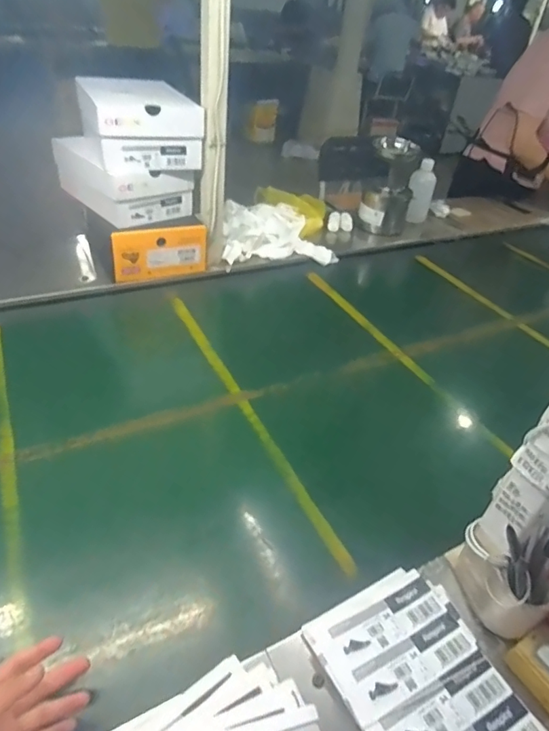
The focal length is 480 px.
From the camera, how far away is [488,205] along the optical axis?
61.78 inches

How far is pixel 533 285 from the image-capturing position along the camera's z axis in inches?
68.25

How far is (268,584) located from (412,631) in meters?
0.16

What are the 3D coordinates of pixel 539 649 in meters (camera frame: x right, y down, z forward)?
(0.262, 0.281, 0.466)

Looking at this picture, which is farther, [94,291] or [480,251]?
[480,251]

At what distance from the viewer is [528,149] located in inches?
61.06

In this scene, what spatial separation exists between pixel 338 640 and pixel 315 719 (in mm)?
80

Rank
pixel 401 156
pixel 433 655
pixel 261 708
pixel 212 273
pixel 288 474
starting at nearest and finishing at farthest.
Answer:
pixel 261 708 < pixel 433 655 < pixel 288 474 < pixel 212 273 < pixel 401 156

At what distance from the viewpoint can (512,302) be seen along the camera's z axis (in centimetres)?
179.3

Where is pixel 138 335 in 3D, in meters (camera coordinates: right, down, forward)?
(-0.285, -0.063, 1.002)

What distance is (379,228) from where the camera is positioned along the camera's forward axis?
4.390 feet

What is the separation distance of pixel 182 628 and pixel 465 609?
1.029ft

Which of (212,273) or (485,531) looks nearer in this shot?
(485,531)

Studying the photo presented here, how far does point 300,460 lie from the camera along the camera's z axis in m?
0.83

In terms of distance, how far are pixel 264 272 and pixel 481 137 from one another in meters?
1.04

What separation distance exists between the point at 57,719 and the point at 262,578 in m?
0.23

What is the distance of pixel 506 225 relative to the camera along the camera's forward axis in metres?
1.50

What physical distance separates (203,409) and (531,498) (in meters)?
0.48

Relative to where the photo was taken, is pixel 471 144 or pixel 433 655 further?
pixel 471 144

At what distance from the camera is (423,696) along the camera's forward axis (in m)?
0.44

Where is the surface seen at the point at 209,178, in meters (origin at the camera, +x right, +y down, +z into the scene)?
(-0.135, -0.387, 0.987)

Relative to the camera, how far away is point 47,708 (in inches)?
16.68

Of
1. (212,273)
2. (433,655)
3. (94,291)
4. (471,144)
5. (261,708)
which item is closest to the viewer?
(261,708)
